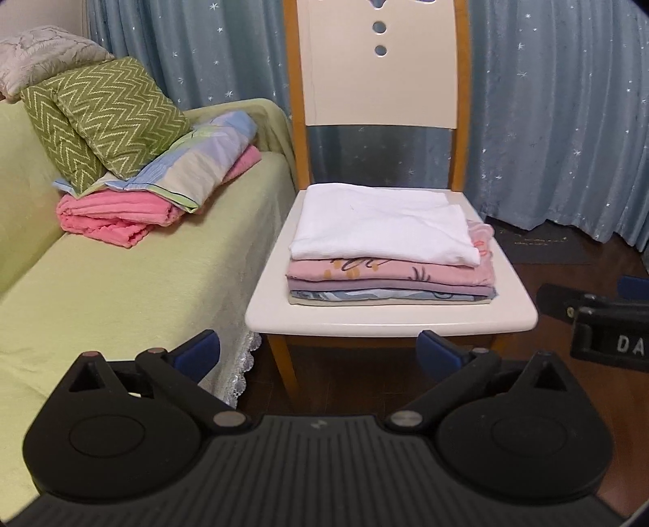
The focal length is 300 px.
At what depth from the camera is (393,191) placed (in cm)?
43.1

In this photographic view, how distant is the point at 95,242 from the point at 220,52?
742mm

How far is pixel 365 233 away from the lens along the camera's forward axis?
13.52 inches

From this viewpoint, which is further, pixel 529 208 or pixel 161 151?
pixel 529 208

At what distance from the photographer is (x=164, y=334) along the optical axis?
1.247 ft

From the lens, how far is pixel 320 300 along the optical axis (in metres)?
0.363

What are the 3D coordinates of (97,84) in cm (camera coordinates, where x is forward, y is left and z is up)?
(47.3, 52.4, 42.0)

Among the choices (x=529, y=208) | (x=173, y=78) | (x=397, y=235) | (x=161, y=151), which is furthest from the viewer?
(x=529, y=208)

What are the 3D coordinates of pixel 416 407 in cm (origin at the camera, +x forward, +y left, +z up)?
(6.5, -2.3, -3.5)

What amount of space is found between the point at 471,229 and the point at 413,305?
0.506ft

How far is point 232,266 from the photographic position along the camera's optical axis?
53.8 cm

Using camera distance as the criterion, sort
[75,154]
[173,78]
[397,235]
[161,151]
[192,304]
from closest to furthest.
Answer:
[397,235] → [192,304] → [75,154] → [161,151] → [173,78]

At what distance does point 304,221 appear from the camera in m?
0.385

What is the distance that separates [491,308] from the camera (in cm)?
34.2

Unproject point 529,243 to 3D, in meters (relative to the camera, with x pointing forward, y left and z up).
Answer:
(1.031, -0.865, 0.083)

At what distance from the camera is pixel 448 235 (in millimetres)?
346

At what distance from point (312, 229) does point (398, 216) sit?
0.109m

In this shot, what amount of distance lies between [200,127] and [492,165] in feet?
3.237

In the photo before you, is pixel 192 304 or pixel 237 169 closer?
pixel 192 304

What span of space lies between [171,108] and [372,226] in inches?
28.05

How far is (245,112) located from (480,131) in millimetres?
777

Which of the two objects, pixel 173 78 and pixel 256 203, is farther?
pixel 173 78

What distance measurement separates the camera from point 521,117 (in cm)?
80.2
